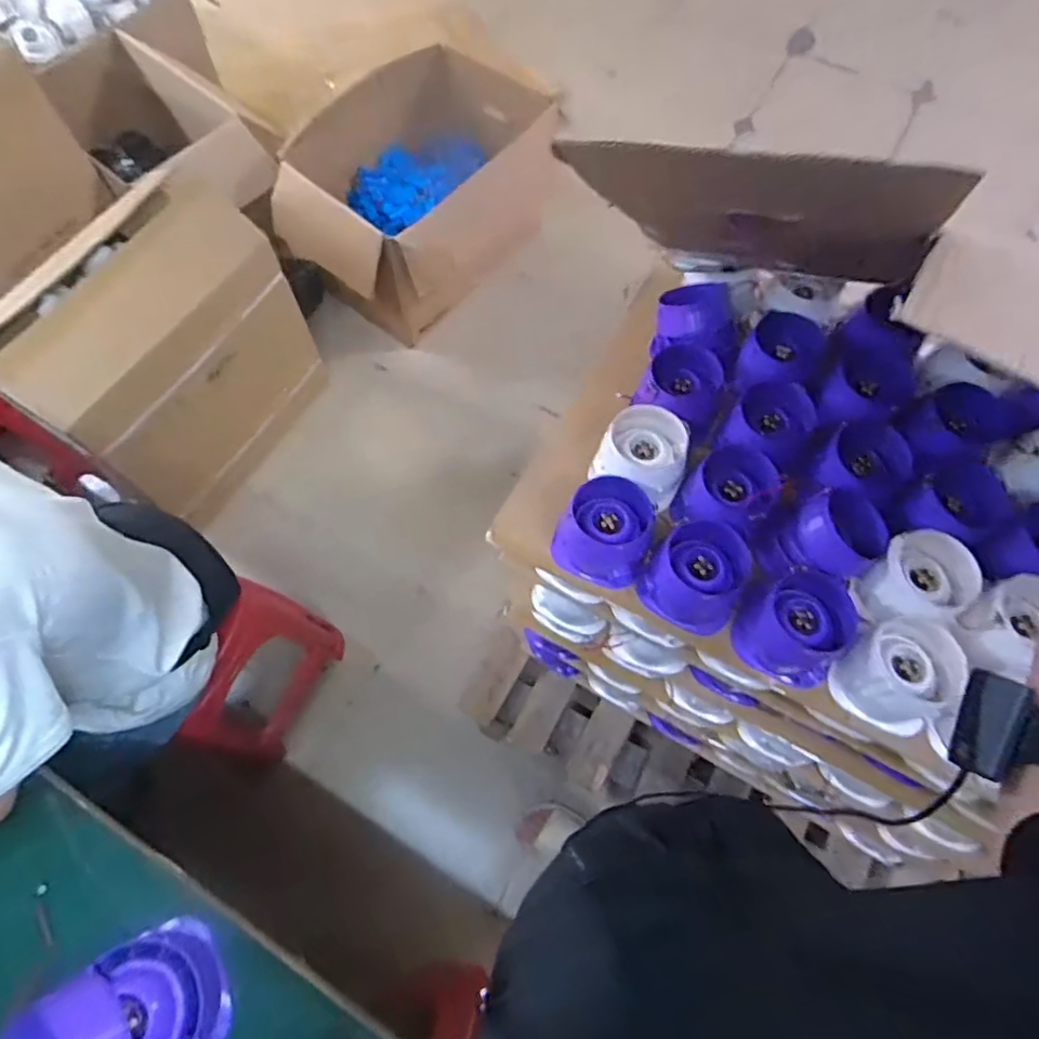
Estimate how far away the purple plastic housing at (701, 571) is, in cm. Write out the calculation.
Edge pixels: (723, 523), (672, 625)
True size ≈ 15.9 cm
Apparent size = √((723 − 672)² + (625 − 523)²) = 114 px
Focal length ≈ 640 px
Depth = focal length × true size ÷ apparent size = 640 × 15.9 ÷ 114 = 89.3 cm
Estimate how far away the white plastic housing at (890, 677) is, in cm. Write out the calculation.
Edge pixels: (849, 713), (955, 638)
True size ≈ 17.5 cm
Apparent size = √((955 − 849)² + (713 − 638)²) = 130 px
Depth = focal length × true size ÷ apparent size = 640 × 17.5 ÷ 130 = 86.2 cm
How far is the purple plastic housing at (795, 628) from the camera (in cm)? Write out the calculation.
Edge pixels: (835, 577), (760, 673)
True size ≈ 16.7 cm
Apparent size = √((835 − 760)² + (673 − 577)²) = 122 px
Depth = focal length × true size ÷ apparent size = 640 × 16.7 ÷ 122 = 87.6 cm
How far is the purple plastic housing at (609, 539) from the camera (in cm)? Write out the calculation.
Edge pixels: (630, 482), (581, 578)
True size ≈ 15.6 cm
Apparent size = √((630 − 581)² + (578 − 482)²) = 108 px
Depth = focal length × true size ÷ apparent size = 640 × 15.6 ÷ 108 = 92.4 cm
